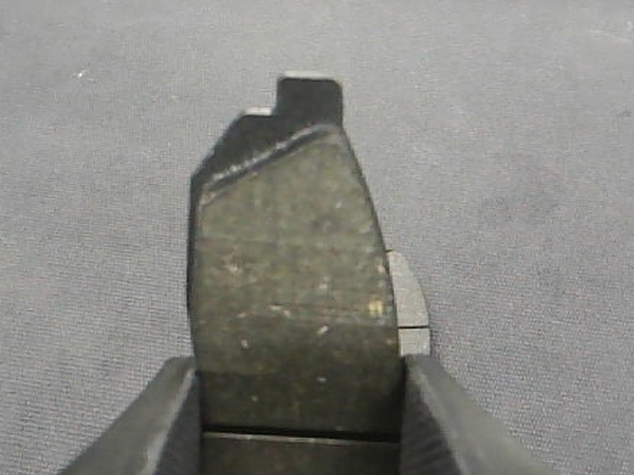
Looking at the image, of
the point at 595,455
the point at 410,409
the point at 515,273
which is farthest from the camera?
the point at 515,273

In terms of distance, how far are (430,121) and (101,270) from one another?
24.8 cm

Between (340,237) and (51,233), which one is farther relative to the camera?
(51,233)

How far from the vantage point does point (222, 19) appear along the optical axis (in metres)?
0.580

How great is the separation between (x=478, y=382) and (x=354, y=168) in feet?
0.925

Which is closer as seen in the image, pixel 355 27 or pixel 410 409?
pixel 410 409

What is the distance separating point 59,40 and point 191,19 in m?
0.109

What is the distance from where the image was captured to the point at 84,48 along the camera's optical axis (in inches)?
22.57

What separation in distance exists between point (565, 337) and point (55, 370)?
0.898 feet

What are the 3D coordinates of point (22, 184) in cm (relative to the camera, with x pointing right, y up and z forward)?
(-20.2, 3.6, 48.3)

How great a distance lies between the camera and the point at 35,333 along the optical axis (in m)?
0.397

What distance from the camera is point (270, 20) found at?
1.909 feet

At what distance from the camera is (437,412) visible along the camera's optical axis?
0.097 metres

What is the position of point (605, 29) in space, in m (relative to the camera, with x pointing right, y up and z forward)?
(0.224, 0.162, 0.559)

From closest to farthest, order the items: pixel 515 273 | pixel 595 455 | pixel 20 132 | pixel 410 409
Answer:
pixel 410 409 → pixel 595 455 → pixel 515 273 → pixel 20 132

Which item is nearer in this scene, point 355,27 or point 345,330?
point 345,330

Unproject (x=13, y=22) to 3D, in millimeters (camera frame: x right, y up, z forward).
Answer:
(-256, 182, 596)

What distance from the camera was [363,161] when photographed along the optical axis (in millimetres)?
488

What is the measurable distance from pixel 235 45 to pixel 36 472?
0.356 m

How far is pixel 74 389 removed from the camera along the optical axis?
1.228 feet

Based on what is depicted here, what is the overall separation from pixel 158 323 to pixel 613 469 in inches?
9.58

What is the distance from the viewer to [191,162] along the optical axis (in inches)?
19.56

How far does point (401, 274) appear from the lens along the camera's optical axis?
0.404m
